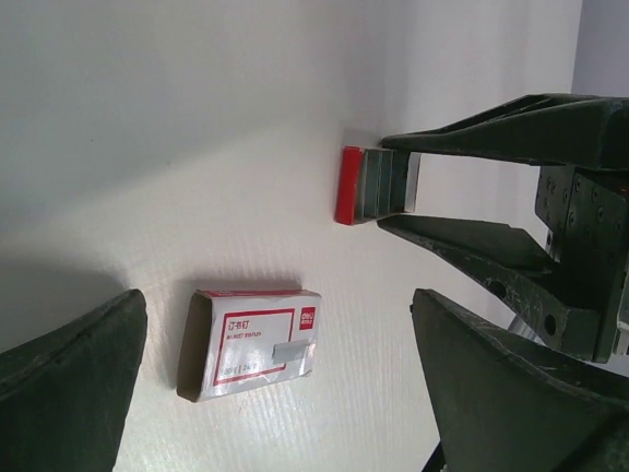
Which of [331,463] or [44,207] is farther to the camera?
[331,463]

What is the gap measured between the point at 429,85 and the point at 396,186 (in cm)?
7.6

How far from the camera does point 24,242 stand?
118mm

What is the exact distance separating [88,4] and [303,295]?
0.13 metres

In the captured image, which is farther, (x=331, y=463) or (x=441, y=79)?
(x=441, y=79)

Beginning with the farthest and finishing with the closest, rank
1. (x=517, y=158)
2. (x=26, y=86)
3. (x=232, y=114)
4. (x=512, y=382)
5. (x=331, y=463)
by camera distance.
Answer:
(x=331, y=463) > (x=517, y=158) > (x=232, y=114) > (x=26, y=86) > (x=512, y=382)

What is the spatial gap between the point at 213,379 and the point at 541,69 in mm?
475

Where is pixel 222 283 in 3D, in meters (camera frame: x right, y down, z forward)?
(-0.036, 0.018, 0.179)

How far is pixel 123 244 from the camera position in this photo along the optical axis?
14.2cm

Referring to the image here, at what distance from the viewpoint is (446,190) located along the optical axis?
0.35m

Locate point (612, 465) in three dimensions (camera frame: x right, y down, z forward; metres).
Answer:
(0.038, 0.030, 0.062)

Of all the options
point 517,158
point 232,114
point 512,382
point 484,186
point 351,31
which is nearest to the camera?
point 512,382

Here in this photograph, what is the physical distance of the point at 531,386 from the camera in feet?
0.27

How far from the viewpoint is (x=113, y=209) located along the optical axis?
0.14m

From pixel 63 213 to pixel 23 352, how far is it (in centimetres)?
4.7

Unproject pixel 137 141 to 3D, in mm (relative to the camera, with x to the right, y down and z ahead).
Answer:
(-54, -29, 139)

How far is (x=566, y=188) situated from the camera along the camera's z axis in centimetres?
20.8

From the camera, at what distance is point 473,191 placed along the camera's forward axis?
0.40 metres

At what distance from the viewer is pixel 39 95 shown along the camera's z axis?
0.12m

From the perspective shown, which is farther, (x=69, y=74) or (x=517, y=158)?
(x=517, y=158)

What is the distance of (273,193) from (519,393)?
0.13 meters

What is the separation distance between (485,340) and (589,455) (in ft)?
0.12

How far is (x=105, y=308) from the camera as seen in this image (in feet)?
0.39
